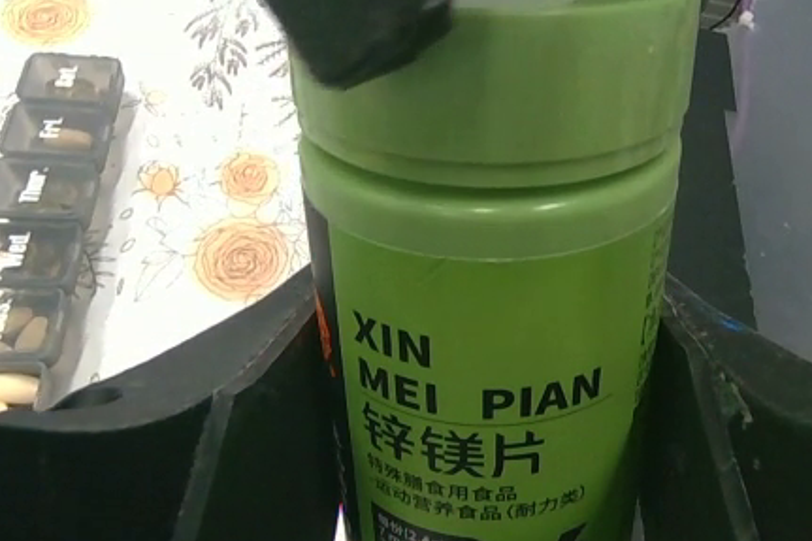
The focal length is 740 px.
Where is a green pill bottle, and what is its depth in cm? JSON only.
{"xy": [488, 185], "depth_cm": 7.4}
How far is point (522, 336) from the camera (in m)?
0.082
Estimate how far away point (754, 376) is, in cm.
8.2
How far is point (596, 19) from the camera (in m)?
0.070
